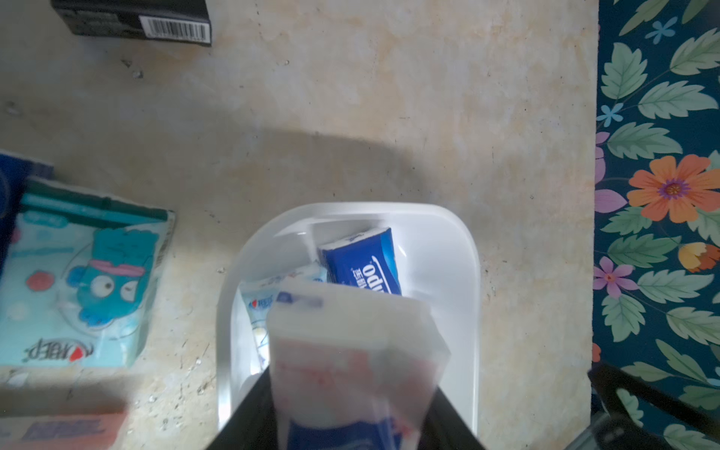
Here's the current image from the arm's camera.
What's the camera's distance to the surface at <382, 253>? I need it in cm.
The camera is 15.1 cm from the surface at <382, 253>.

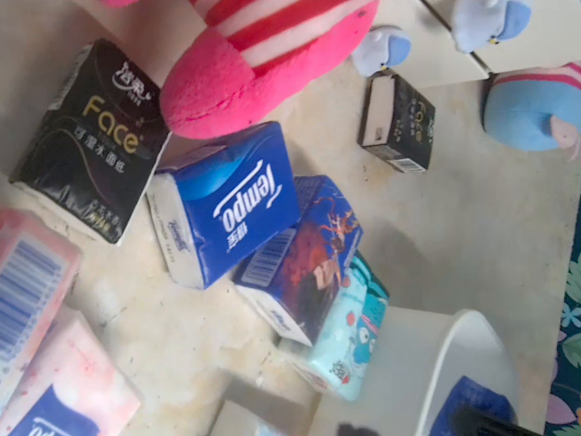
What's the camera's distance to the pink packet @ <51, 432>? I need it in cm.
The camera is 13.8 cm from the pink packet @ <51, 432>.

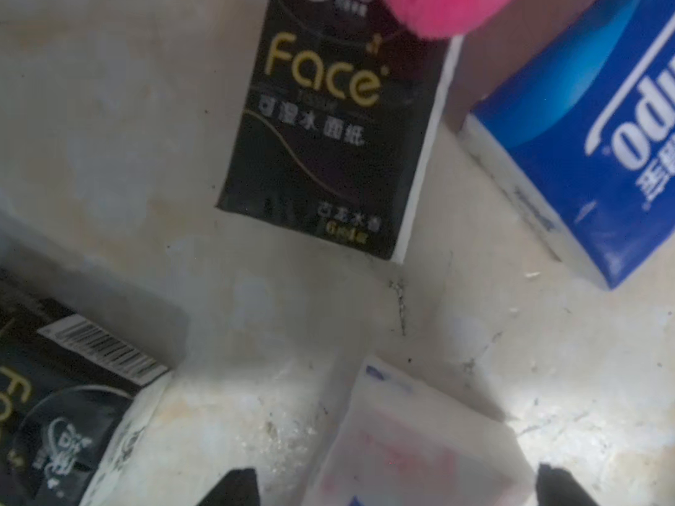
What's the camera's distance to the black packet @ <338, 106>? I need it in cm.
The camera is 9.6 cm from the black packet @ <338, 106>.

